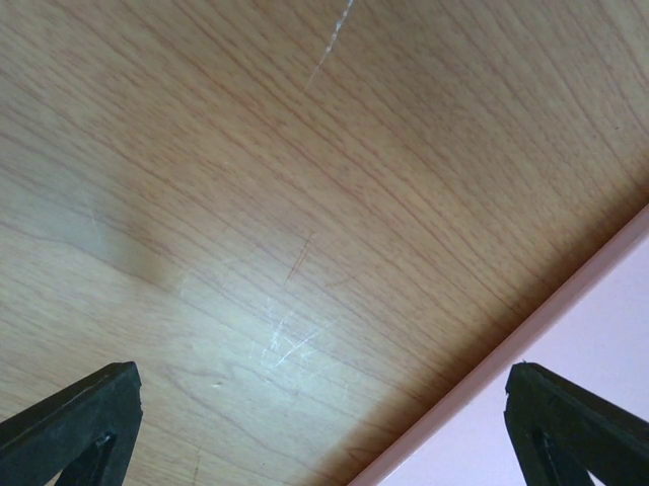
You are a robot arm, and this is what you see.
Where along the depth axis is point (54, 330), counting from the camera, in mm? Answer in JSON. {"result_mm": 116}
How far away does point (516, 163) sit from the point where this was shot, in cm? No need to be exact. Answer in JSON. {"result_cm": 12}
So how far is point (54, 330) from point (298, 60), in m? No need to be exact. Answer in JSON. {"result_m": 0.10}
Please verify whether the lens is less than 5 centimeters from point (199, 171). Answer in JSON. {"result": false}
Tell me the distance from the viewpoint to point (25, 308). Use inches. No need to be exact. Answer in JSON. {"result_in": 4}
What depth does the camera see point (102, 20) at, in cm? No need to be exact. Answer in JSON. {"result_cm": 9}
